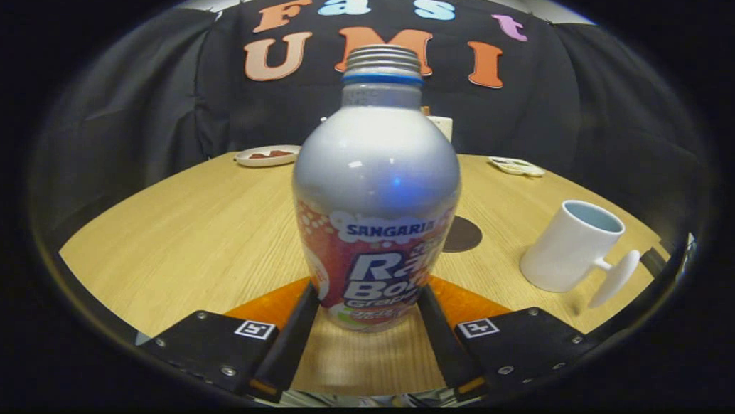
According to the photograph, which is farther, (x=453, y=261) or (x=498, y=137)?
(x=498, y=137)

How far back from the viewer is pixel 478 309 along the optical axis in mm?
82

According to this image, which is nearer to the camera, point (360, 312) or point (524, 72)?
point (360, 312)

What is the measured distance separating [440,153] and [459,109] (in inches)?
26.18

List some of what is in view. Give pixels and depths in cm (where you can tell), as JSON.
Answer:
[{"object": "uncapped metal bottle", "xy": [375, 197], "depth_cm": 6.1}, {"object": "small white plate", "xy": [266, 155]}, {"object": "round wooden table", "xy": [185, 232]}, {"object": "dark round coaster", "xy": [463, 234], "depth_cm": 21.6}, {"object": "white cup", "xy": [569, 255]}]

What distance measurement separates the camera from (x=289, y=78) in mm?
510

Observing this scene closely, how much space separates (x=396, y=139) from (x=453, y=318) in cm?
9.6

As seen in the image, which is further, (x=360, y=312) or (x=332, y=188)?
(x=360, y=312)

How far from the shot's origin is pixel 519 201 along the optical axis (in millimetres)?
294

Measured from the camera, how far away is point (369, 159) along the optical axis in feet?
0.20

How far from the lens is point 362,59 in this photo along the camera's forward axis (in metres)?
0.06

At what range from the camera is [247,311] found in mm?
80

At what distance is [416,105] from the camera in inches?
2.67

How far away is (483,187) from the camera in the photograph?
35.3 centimetres

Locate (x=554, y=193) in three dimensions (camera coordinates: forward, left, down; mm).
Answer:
(333, -379, -27)

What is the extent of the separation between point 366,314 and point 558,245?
5.40 inches

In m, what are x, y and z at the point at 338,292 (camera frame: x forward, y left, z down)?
(0.090, 0.013, 0.049)

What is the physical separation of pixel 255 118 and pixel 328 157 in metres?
0.71
